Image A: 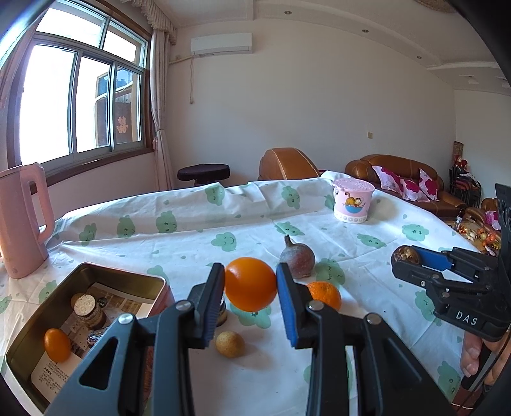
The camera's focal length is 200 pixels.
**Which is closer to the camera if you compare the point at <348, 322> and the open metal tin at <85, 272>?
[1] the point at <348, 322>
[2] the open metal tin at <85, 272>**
1

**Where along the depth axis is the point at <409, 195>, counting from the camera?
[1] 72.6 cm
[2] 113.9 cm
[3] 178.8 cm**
3

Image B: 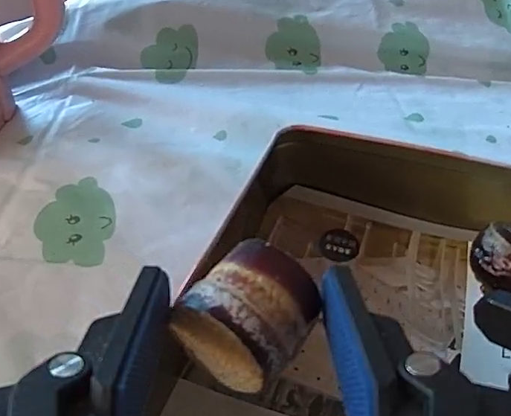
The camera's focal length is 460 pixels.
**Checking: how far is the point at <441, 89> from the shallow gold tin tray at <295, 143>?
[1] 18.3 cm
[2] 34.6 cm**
1

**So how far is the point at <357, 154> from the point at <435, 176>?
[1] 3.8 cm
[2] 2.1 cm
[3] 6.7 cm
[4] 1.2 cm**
1

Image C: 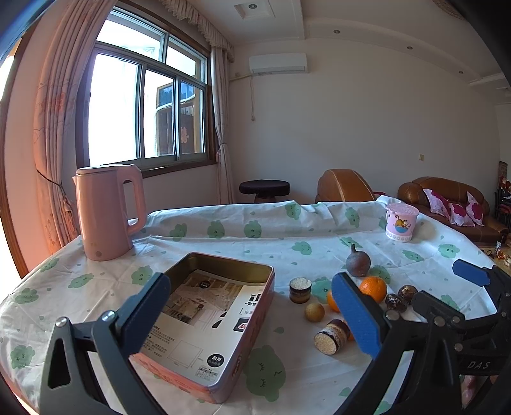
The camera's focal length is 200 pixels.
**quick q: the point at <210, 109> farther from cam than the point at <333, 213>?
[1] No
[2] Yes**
2

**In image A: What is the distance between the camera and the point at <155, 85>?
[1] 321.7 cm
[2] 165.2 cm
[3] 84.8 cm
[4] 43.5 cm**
2

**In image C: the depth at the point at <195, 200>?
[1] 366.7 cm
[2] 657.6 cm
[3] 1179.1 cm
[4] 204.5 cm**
4

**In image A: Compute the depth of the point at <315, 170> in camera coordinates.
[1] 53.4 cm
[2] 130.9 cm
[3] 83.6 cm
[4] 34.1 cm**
2

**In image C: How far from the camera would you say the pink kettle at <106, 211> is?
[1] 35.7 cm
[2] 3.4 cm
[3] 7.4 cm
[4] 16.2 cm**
1

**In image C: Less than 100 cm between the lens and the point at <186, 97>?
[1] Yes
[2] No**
2

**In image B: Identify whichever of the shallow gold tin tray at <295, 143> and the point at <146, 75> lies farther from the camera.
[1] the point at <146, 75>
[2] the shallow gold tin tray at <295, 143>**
1

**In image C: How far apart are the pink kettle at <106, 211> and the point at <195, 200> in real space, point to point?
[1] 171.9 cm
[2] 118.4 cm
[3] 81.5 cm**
1

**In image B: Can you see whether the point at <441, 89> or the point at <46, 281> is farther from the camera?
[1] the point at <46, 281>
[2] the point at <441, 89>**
2

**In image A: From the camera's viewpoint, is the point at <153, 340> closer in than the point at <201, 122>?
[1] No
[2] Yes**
2

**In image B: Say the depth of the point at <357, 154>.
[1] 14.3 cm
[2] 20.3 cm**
2

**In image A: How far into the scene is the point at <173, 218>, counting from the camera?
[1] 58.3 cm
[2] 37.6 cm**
2

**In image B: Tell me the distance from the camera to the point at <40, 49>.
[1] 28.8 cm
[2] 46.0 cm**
1

